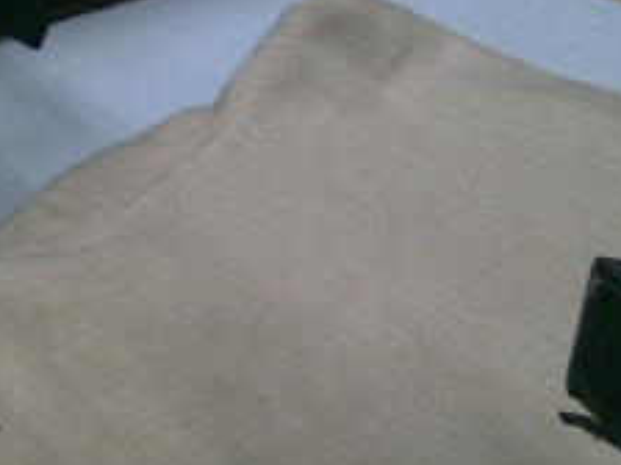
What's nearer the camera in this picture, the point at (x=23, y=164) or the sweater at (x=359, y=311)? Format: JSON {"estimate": "sweater at (x=359, y=311)"}
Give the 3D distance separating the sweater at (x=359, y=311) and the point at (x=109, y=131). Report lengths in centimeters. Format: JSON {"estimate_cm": 14.4}
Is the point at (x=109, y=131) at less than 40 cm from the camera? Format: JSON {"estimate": true}
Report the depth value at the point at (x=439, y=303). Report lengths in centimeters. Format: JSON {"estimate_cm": 18.8}
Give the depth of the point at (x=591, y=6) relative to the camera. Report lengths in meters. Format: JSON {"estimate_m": 0.396}
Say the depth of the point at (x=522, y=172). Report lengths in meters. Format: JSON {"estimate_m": 0.226}
